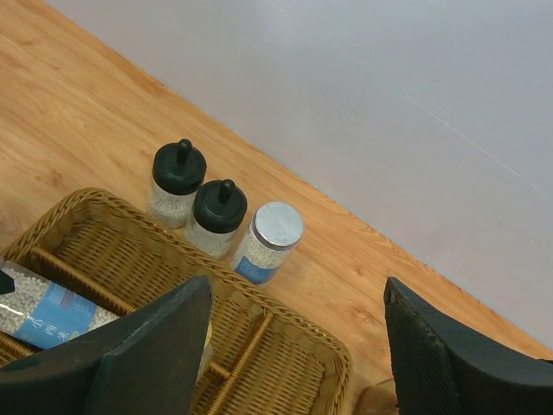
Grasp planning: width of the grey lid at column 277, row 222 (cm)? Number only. 5
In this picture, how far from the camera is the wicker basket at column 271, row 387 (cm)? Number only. 53
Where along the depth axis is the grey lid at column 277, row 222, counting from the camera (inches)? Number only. 19
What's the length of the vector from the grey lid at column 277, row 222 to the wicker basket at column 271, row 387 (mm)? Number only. 209
